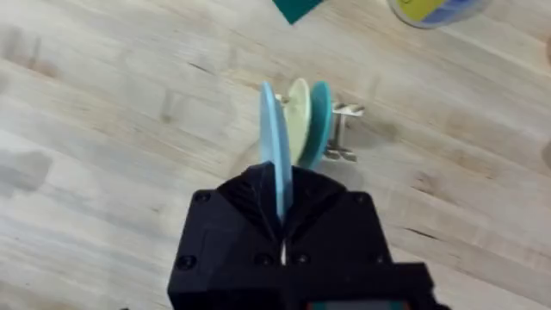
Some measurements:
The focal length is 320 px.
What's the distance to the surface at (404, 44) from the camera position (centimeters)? about 45.5cm
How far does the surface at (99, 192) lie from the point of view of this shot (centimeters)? about 44.2cm
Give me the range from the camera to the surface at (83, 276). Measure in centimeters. about 44.4cm
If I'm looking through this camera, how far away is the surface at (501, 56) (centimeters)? about 46.3cm
